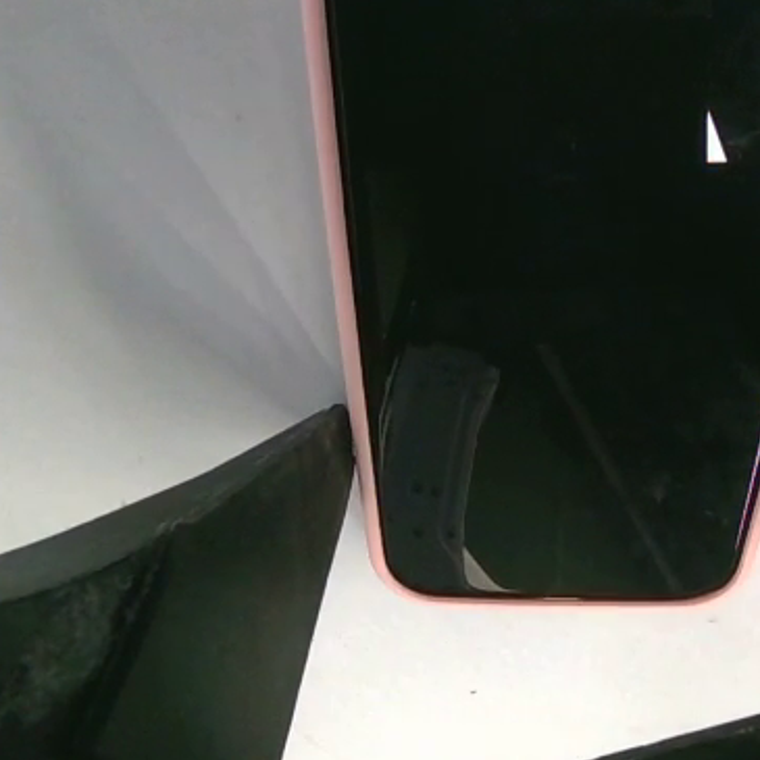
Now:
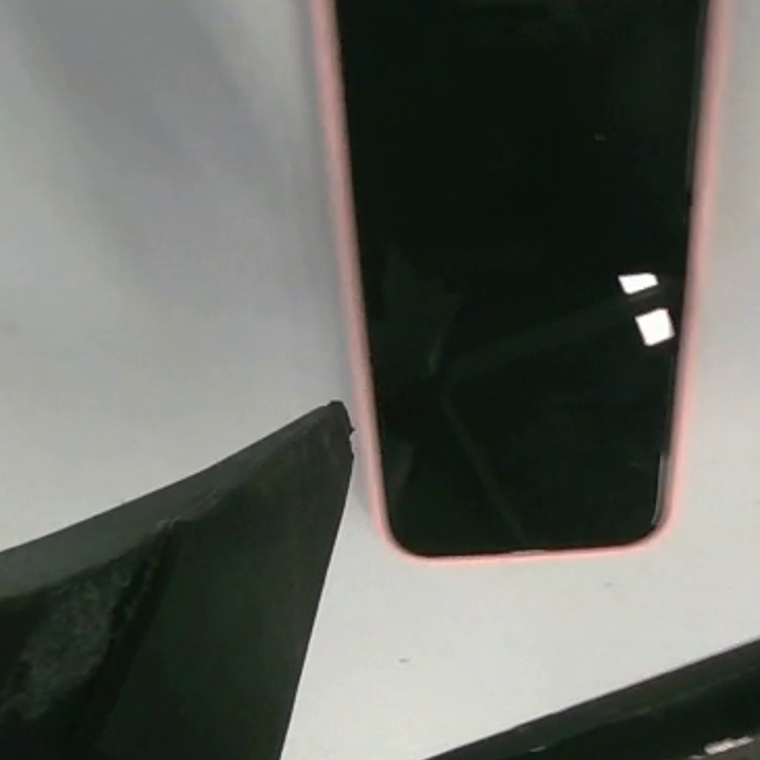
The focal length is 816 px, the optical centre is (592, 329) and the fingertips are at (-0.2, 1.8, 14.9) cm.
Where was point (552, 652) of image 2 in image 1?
[646, 686]
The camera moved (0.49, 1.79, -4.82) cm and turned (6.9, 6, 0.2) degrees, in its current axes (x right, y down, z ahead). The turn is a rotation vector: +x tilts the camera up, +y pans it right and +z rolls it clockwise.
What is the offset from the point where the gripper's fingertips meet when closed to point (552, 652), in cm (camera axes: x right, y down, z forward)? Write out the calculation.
In image 1: (646, 686)
Lens distortion: small
With the camera's turn undone = (646, 686) rotated by (-6.9, -6, -0.2) degrees = (563, 810)
Parallax in y = 810 - 652 = 158 px
Pixels from centre = 810 - 329 = 481 px
Depth = (focal length * move down - pixels from centre * move ahead) / parallax = (816 * 1.79 - 481 * (-4.82)) / 158 = (1460.64 - (-2318.42)) / 158 = 3779.06 / 158 = 23.9 cm
Right of the camera = (x - centre x) * depth / focal length = (552 - 592) * 23.9 / 816 = -1.2 cm
Down from the camera = (y - centre y) * depth / focal length = (652 - 329) * 23.9 / 816 = 9.5 cm
From the fingertips = (right, down, depth) - fingertips = (-1.2, 9.5, 23.9) - (-0.2, 1.8, 14.9) = (-1.0, 7.7, 9.0) cm
Between the fingers? no
